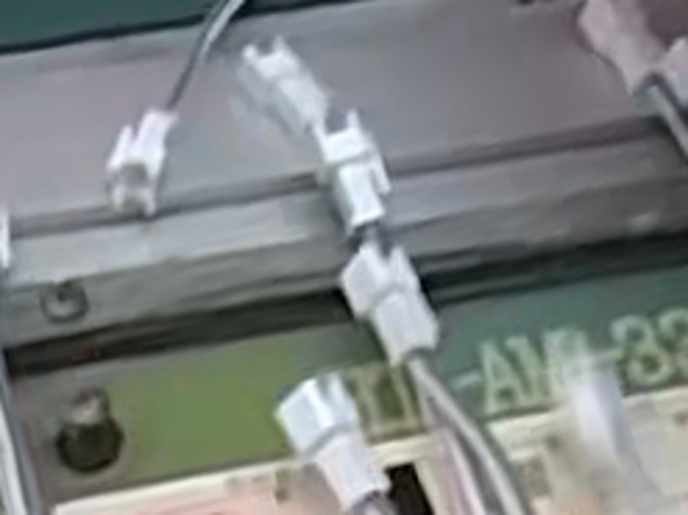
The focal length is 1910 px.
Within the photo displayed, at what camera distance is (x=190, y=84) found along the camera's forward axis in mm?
327

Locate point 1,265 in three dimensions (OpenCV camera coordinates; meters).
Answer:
(-0.054, 0.001, 0.297)

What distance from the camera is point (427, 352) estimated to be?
0.950ft

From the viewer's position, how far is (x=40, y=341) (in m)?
0.296

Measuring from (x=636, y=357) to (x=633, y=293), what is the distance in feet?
0.038

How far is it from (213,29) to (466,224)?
0.208ft

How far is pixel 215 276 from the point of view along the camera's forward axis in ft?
1.010

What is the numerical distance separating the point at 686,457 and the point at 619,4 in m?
0.088

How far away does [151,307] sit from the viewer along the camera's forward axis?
0.303 meters

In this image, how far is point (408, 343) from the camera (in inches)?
11.43

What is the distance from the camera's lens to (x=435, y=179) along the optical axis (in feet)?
1.080

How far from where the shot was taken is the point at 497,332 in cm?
31.5

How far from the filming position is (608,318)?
0.317m

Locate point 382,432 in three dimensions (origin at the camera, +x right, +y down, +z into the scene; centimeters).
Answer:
(0.6, 2.8, 30.2)

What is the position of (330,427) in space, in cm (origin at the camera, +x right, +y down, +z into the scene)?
(-0.2, 2.4, 27.4)

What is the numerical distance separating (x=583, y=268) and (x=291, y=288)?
50mm
